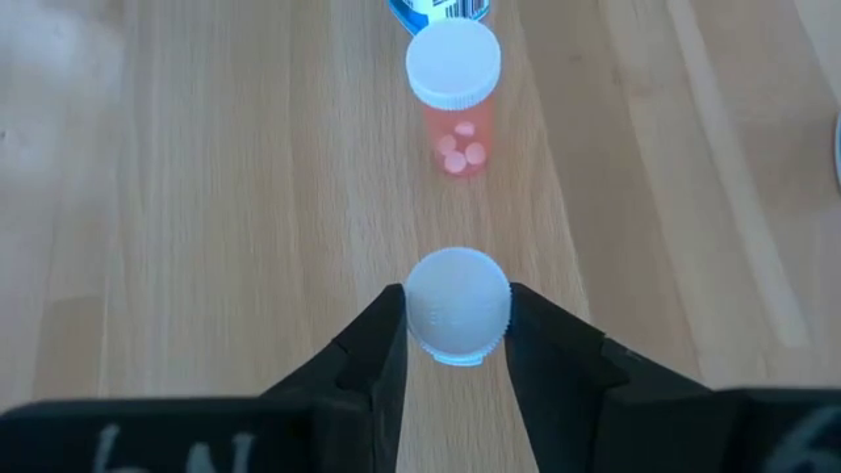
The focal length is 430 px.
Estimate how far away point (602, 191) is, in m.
0.210
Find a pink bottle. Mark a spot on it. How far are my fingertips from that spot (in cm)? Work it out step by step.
Where the fingertips would meet: pixel (458, 306), depth ~ 10.9 cm
Pink bottle: pixel (454, 57), depth ~ 11.9 cm
Forward = object depth - fingertip depth = 11.9 - 10.9 = 1.0 cm
Right of the fingertips ~ 0.0 cm
Down from the fingertips ~ -6.8 cm
Total distance = sqrt(forward**2 + right**2 + down**2) = sqrt(1.0**2 + 0.0**2 + (-6.8)**2) = 6.9 cm
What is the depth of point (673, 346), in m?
0.187
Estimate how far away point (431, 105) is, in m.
0.121
